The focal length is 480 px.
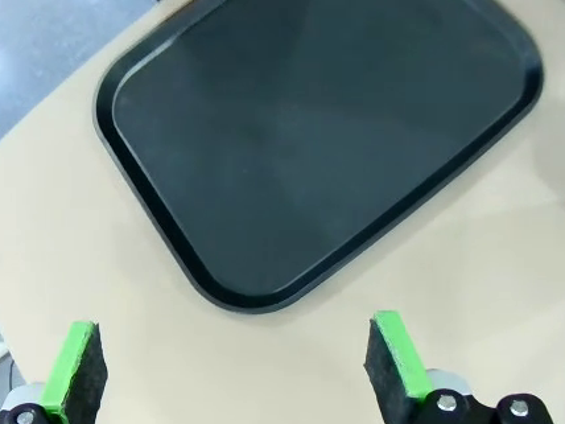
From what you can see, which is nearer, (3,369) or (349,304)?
(349,304)

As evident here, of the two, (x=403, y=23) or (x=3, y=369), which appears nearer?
(x=403, y=23)

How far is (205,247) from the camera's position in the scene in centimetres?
36.8

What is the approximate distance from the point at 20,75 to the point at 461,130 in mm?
1649

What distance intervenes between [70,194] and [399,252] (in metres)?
0.285

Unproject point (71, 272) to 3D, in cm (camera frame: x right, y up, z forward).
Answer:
(-18.1, -5.4, 38.4)

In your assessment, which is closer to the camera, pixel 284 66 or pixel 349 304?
pixel 349 304

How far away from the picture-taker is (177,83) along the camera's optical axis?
40.0cm

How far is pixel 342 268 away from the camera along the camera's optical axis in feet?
1.166

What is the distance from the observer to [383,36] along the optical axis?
1.259 feet

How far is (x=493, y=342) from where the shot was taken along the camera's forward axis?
12.94 inches

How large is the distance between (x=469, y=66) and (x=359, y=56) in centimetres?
9.4

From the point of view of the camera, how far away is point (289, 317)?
13.90 inches

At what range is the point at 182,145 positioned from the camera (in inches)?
15.26

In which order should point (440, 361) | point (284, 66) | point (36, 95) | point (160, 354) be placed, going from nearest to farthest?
point (440, 361), point (160, 354), point (284, 66), point (36, 95)

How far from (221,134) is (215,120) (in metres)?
0.013

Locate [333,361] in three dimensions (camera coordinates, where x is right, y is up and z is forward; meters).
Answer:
(0.039, -0.110, 0.342)

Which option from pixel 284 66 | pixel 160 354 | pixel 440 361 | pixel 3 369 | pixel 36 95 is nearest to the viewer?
pixel 440 361

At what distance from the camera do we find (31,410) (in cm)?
8.7

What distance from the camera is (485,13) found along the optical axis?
14.67 inches

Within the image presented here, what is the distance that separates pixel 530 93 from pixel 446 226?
0.438ft

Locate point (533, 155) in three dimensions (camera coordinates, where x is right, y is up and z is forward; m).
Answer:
(0.205, 0.044, 0.351)

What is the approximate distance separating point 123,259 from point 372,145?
22.2cm
